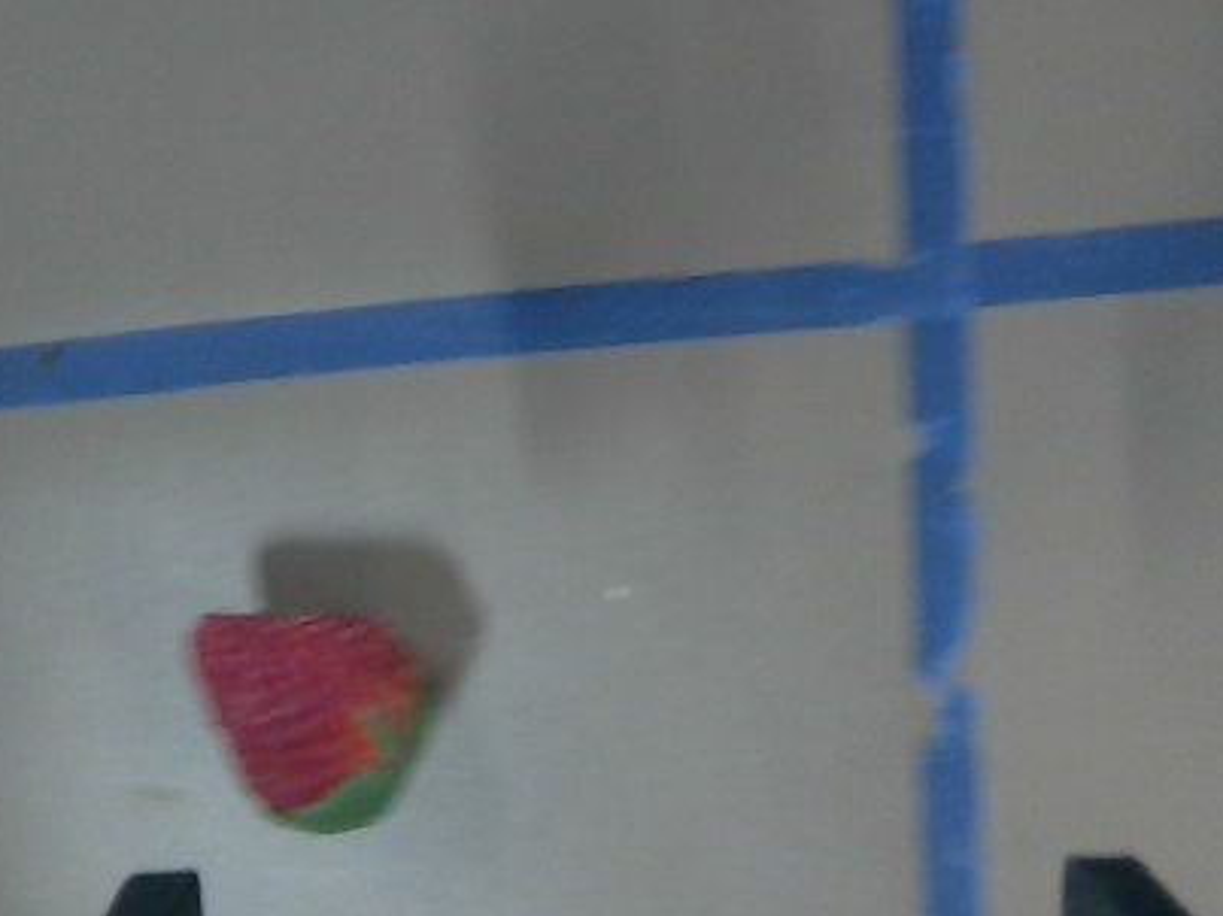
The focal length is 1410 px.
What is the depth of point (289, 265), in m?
0.217
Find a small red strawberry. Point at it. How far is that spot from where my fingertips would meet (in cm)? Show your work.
Where the fingertips would meet: pixel (623, 897), depth ≈ 16.0 cm
Small red strawberry: pixel (314, 696), depth ≈ 21.3 cm
Ahead = object depth - fingertip depth = 21.3 - 16.0 = 5.3 cm
Right of the fingertips ≈ -4.3 cm
Down from the fingertips ≈ -1.2 cm
Distance = √(ahead² + right² + down²) = √(5.3² + (-4.3)² + (-1.2)²) = 6.9 cm
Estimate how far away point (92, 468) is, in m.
0.226
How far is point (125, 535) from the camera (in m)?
0.227
